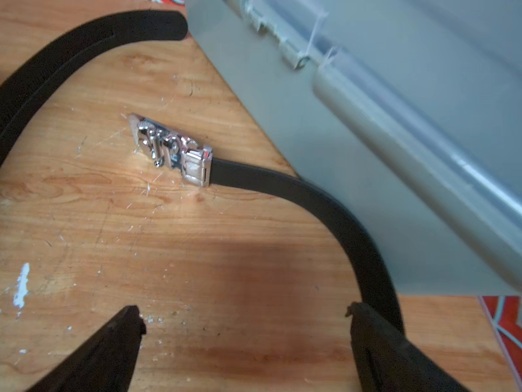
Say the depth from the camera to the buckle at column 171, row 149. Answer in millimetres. 189 millimetres
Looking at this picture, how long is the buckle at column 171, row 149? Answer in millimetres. 80 millimetres
